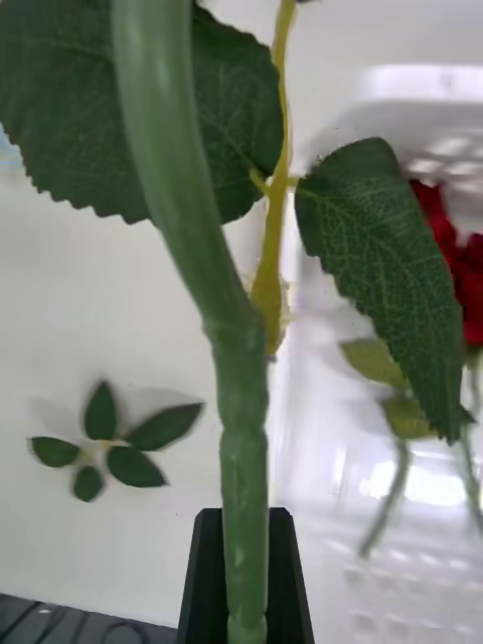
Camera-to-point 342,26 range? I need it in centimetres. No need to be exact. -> around 27 cm
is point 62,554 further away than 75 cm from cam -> no
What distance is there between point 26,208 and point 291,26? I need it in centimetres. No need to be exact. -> around 24 cm
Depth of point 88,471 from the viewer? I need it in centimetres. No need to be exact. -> around 36 cm
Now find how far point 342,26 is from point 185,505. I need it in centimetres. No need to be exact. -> around 40 cm
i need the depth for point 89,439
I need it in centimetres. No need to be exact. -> around 36 cm
